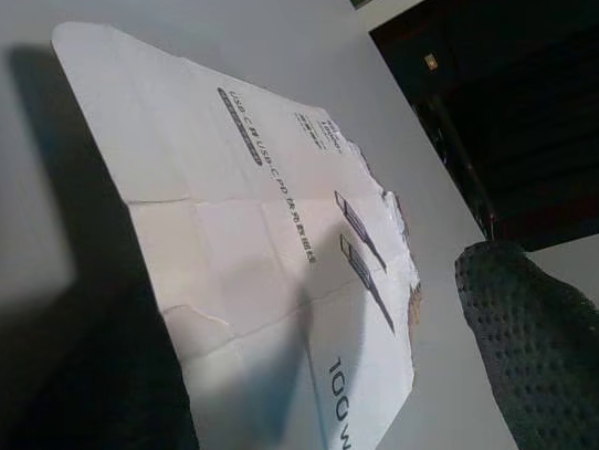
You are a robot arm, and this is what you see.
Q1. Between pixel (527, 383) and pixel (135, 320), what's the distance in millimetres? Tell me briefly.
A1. 64 millimeters or so.

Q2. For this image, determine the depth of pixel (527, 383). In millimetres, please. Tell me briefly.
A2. Approximately 73 millimeters.

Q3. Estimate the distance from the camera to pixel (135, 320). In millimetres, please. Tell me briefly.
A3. 70 millimeters or so.

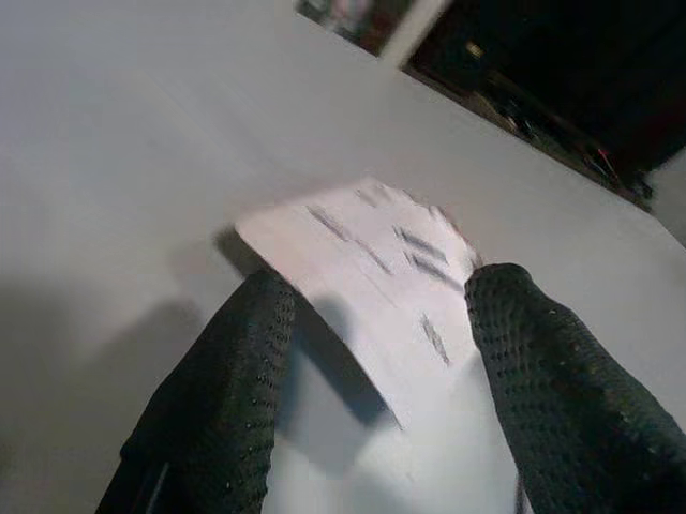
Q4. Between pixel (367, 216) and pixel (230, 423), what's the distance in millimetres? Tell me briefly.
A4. 149 millimeters or so.

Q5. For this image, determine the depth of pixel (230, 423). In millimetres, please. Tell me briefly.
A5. Approximately 62 millimeters.

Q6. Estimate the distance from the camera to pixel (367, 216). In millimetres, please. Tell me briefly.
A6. 202 millimeters or so.

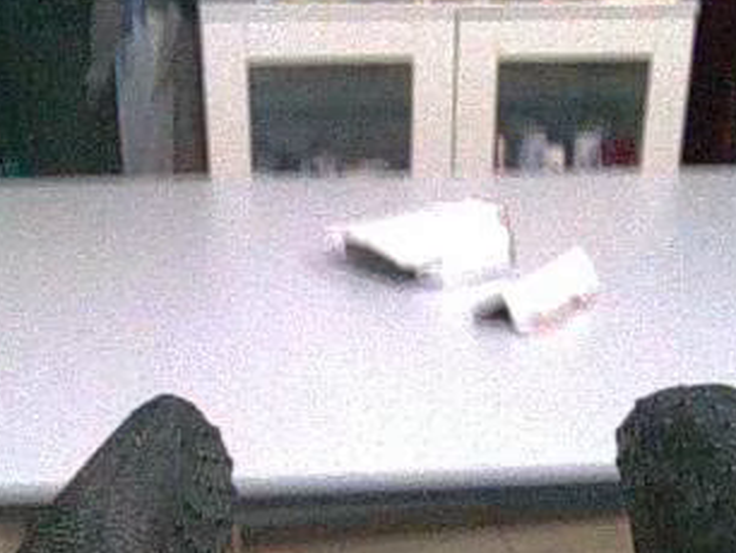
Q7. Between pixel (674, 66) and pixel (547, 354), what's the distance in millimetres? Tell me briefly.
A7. 1015 millimeters or so.

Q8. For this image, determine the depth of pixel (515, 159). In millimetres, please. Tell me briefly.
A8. Approximately 1510 millimeters.

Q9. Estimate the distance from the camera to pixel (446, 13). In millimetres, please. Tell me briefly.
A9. 1394 millimeters or so.

